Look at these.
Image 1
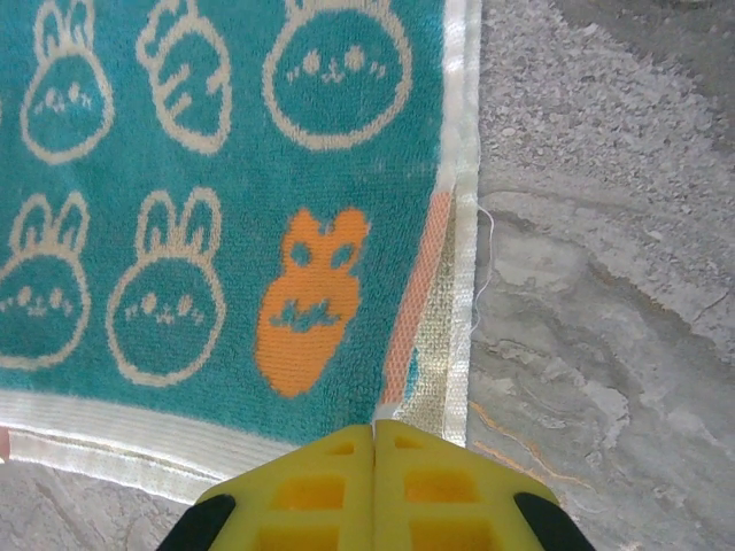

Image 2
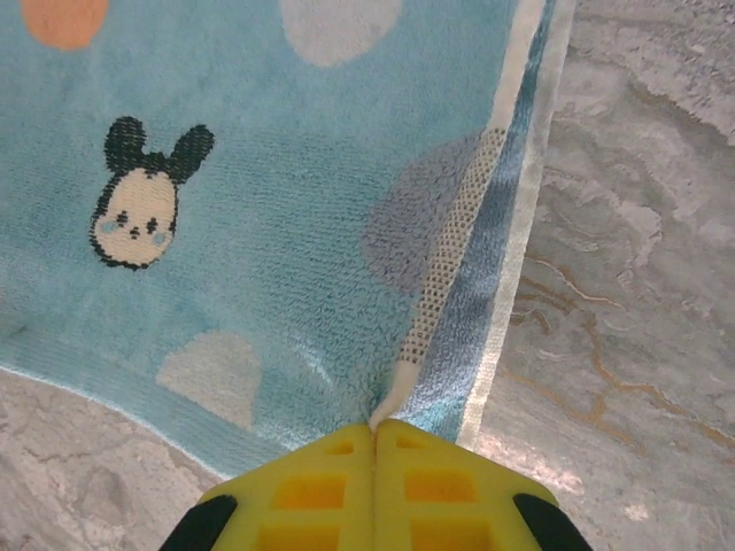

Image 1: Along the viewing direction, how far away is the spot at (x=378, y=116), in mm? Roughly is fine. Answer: About 138mm.
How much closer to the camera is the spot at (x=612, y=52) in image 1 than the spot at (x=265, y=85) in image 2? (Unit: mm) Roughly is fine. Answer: 31mm.
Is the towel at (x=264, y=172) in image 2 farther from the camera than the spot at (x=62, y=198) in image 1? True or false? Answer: False.
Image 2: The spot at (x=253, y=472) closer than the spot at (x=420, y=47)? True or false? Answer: True.
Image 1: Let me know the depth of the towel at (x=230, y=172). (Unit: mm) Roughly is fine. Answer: About 155mm.
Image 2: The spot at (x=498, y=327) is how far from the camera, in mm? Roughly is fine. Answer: About 136mm.
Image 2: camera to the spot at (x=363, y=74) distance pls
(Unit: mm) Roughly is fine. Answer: About 140mm.
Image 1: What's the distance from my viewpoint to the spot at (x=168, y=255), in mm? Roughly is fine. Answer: About 163mm.
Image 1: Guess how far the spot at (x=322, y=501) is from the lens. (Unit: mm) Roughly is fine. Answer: About 73mm.
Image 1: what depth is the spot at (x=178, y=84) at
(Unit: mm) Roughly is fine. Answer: About 163mm.
